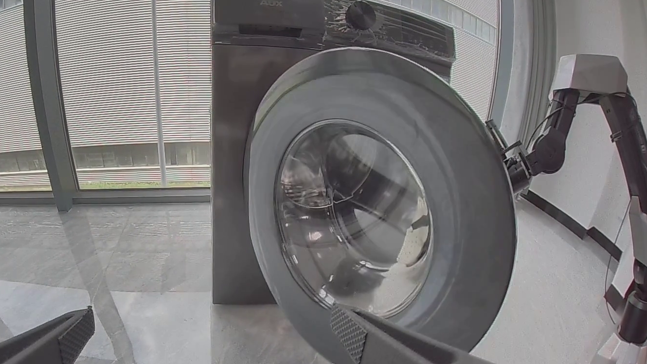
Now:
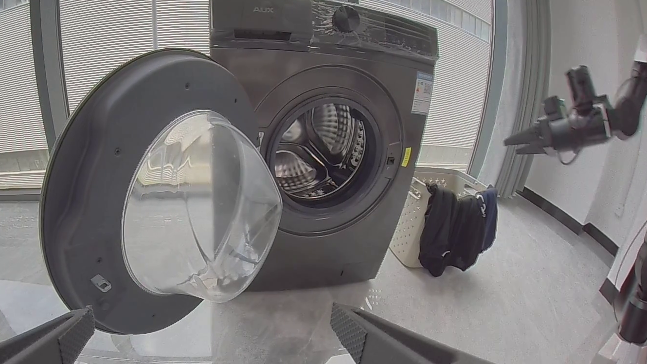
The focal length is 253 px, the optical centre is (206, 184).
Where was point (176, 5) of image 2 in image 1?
[176, 4]
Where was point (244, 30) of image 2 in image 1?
[250, 25]
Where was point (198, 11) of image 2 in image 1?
[198, 11]
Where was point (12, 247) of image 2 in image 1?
[7, 253]
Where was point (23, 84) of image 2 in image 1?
[19, 85]
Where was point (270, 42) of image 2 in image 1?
[278, 39]
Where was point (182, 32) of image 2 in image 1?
[183, 30]
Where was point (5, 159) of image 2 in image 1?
[0, 162]
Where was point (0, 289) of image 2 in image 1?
out of view
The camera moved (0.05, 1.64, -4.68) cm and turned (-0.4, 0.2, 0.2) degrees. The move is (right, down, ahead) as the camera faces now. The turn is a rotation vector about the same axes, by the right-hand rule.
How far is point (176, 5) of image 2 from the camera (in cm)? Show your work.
Match in image 1: (176, 4)
Lens distortion: too large to triangulate
Estimated depth ≈ 105.3 cm
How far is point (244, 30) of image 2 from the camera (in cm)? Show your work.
Match in image 1: (250, 25)
Lens distortion: too large to triangulate
Estimated depth ≈ 46.4 cm
